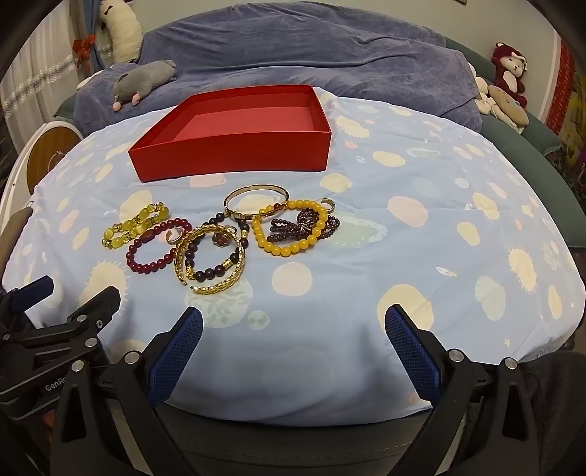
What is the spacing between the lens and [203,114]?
37.7 cm

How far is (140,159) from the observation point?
0.699ft

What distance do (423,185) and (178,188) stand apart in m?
0.291

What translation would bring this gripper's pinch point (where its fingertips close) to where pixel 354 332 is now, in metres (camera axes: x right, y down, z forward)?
(0.039, 0.020, 0.010)

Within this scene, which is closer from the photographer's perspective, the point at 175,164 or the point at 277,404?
the point at 277,404

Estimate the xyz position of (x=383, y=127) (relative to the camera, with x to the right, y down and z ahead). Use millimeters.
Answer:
(161, -215, 347)

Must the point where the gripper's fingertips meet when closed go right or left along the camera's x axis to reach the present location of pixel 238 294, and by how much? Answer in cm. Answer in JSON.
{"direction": "left", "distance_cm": 4.1}

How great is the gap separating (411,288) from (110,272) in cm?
26.3

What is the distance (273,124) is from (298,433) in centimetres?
38.6

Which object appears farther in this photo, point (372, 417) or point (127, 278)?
point (127, 278)

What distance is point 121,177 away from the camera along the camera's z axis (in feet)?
0.830

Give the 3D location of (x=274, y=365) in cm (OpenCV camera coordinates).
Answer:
(-1.2, 7.3, 12.6)

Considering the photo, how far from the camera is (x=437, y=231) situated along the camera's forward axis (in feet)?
0.642

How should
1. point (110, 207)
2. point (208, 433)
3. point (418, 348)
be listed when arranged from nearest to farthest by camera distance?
point (418, 348) < point (208, 433) < point (110, 207)

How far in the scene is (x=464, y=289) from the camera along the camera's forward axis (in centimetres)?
15.5

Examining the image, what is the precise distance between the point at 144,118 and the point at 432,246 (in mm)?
655

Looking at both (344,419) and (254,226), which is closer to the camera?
(344,419)

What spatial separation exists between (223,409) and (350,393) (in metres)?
0.078

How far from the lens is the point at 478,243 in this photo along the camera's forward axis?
7.38 inches

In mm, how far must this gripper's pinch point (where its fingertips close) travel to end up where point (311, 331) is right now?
24

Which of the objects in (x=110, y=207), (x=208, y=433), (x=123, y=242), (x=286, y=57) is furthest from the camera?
(x=286, y=57)

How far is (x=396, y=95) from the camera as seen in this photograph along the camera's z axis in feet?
2.507

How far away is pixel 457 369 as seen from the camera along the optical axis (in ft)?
0.182

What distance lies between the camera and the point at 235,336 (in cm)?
13.6

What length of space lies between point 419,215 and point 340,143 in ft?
0.483

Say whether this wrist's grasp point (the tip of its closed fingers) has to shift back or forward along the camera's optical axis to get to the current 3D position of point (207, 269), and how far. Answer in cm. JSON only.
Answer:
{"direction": "forward", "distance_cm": 3.6}

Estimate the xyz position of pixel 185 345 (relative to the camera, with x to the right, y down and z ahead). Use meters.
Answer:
(-0.051, 0.046, 0.090)
